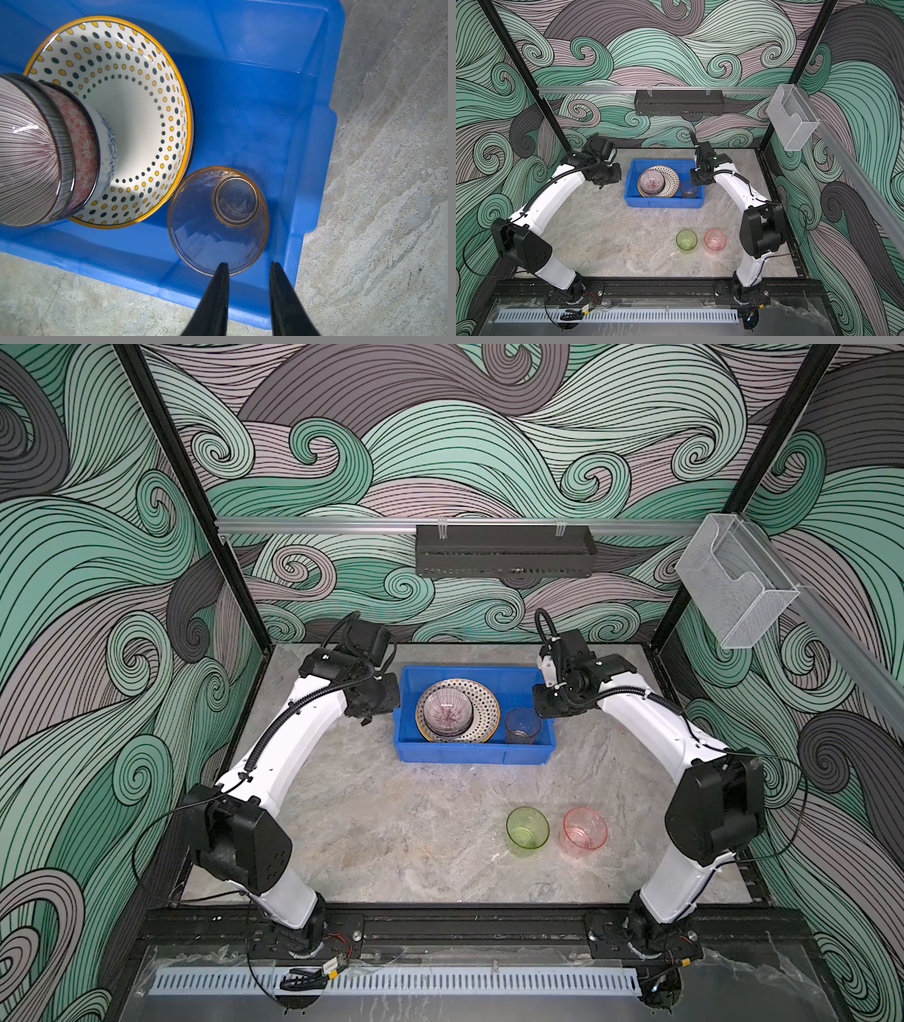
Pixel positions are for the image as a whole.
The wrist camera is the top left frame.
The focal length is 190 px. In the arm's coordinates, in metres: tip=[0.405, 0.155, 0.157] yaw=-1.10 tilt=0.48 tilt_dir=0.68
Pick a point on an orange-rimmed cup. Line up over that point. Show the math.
Orange-rimmed cup: at (219, 222)
Where the gripper would land: (253, 234)
Offset right in the image ≈ -0.027 m
Offset up in the image ≈ 0.008 m
Image right, in the arm's axes = (cos(yaw), sin(yaw)) = (cos(-1.10), sin(-1.10)) = (0.454, -0.891)
Image up, in the arm's axes = (-sin(yaw), cos(yaw)) = (0.891, 0.454)
Move = offset right × image right + offset up × image up = -0.027 × (0.454, -0.891) + 0.008 × (0.891, 0.454) = (-0.005, 0.028) m
Target = tip + move = (0.405, 0.155) + (-0.005, 0.028) = (0.400, 0.183) m
Length of the move = √((-0.005)² + 0.028²) = 0.028 m
Lined up before moving (within 0.02 m)? 0.028 ≥ 0.02, so no
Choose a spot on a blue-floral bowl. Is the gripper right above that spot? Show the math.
Blue-floral bowl: at (108, 154)
Where the gripper would land: (253, 234)
Offset right in the image ≈ -0.136 m
Offset up in the image ≈ 0.060 m
Image right, in the arm's axes = (cos(yaw), sin(yaw)) = (cos(-1.10), sin(-1.10)) = (0.454, -0.891)
Image up, in the arm's axes = (-sin(yaw), cos(yaw)) = (0.891, 0.454)
Move = offset right × image right + offset up × image up = -0.136 × (0.454, -0.891) + 0.060 × (0.891, 0.454) = (-0.008, 0.148) m
Target = tip + move = (0.405, 0.155) + (-0.008, 0.148) = (0.397, 0.303) m
Length of the move = √((-0.008)² + 0.148²) = 0.148 m
Lined up (within 0.02 m)? 0.148 ≥ 0.02, so no
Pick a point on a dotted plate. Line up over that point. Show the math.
Dotted plate: at (134, 87)
Where the gripper would land: (253, 234)
Offset right in the image ≈ -0.140 m
Offset up in the image ≈ 0.135 m
Image right, in the arm's axes = (cos(yaw), sin(yaw)) = (cos(-1.10), sin(-1.10)) = (0.454, -0.891)
Image up, in the arm's axes = (-sin(yaw), cos(yaw)) = (0.891, 0.454)
Move = offset right × image right + offset up × image up = -0.140 × (0.454, -0.891) + 0.135 × (0.891, 0.454) = (0.057, 0.186) m
Target = tip + move = (0.405, 0.155) + (0.057, 0.186) = (0.462, 0.341) m
Length of the move = √(0.057² + 0.186²) = 0.195 m
Lined up before moving (within 0.02 m)? 0.195 ≥ 0.02, so no
